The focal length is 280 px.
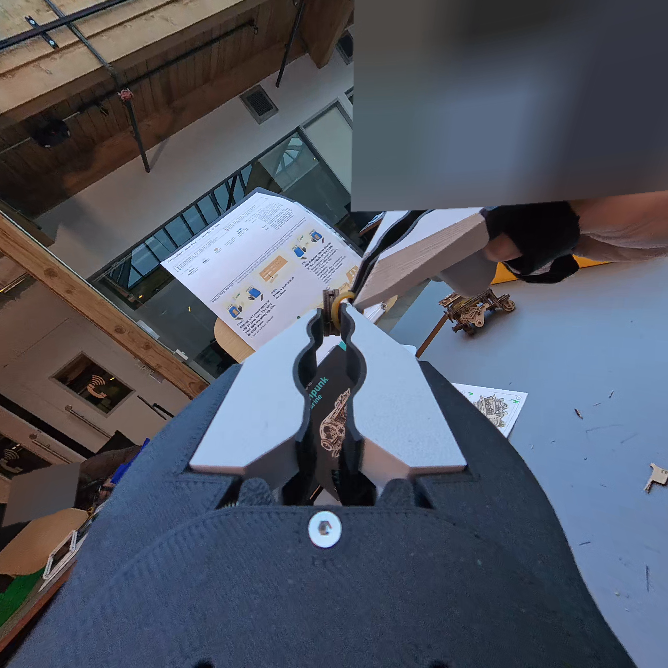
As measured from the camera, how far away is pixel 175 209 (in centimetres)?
367.4

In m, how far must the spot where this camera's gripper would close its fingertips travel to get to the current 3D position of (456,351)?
0.454

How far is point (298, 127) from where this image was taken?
174.03 inches

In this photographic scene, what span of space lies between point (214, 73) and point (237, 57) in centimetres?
40.9

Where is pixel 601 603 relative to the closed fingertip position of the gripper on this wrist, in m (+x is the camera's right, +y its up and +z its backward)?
(0.205, -0.221, -0.062)

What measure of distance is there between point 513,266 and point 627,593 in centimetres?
27.2

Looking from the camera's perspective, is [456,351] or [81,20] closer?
[456,351]

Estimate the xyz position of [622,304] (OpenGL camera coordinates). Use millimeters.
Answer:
(389, 40, -378)

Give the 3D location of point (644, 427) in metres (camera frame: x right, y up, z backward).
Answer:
(0.300, -0.090, -0.271)

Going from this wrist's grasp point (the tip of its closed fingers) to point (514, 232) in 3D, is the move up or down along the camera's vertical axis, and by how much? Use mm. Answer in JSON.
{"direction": "up", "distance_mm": 28}

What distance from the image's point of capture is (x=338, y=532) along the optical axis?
0.051 m

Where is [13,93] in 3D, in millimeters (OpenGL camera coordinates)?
(-2376, 1782, -2079)

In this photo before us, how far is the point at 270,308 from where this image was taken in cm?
54.1

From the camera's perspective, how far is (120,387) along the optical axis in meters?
3.872

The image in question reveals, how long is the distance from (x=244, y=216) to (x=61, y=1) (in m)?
3.437

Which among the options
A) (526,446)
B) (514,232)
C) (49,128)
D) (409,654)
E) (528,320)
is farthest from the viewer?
(49,128)

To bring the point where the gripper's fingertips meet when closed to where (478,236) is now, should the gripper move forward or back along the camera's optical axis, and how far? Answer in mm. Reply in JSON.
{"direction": "back", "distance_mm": 40}

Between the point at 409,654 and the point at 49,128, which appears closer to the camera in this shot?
the point at 409,654

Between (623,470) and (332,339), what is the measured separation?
1.353ft

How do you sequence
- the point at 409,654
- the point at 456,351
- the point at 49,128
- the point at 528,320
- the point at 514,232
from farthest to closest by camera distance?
the point at 49,128
the point at 456,351
the point at 528,320
the point at 514,232
the point at 409,654

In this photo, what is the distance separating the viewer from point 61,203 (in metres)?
3.204

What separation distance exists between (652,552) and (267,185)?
195.58 inches

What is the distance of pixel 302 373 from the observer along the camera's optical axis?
0.099 metres

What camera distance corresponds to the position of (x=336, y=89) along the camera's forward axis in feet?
15.615

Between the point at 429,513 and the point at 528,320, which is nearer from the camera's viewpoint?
the point at 429,513

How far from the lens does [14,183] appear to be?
287.6cm

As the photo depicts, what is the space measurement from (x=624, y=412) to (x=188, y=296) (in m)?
4.531
